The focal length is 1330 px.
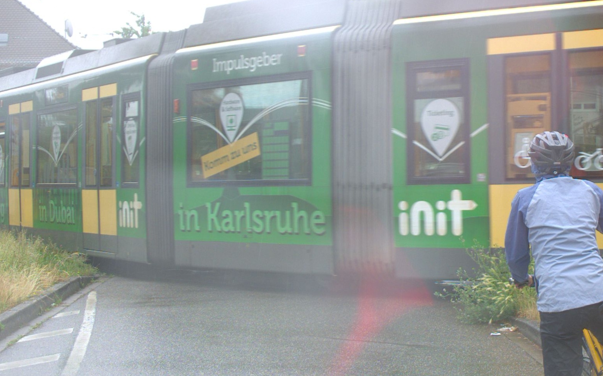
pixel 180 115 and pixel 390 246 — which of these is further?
pixel 180 115

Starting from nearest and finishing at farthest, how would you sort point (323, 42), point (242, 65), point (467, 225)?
point (467, 225)
point (323, 42)
point (242, 65)

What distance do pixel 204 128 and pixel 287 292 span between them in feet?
7.44

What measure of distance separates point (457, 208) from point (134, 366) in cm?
550

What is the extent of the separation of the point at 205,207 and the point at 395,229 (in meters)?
3.15

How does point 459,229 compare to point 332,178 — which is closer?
point 459,229

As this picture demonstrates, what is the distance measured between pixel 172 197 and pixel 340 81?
3.48 metres

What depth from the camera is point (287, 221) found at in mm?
15252

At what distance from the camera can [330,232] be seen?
14.7 meters

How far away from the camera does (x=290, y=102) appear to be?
15184 millimetres

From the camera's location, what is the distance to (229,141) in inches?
631

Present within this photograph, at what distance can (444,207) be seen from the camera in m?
13.7

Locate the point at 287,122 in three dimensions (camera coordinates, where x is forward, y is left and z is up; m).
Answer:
(15.29, 0.16, 0.75)

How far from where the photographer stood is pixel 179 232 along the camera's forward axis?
16.8 meters

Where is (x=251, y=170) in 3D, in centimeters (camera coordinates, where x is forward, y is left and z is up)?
(1577, 59, 21)

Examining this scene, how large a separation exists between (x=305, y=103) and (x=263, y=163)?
0.97m

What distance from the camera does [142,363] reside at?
1005 cm

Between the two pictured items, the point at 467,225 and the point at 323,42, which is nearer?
the point at 467,225

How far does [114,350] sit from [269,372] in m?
1.85

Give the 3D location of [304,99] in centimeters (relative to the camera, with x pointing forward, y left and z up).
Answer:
(1496, -4, 99)

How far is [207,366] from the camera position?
32.9 ft

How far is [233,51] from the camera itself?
52.4 feet

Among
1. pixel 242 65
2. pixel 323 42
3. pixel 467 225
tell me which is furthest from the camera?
pixel 242 65
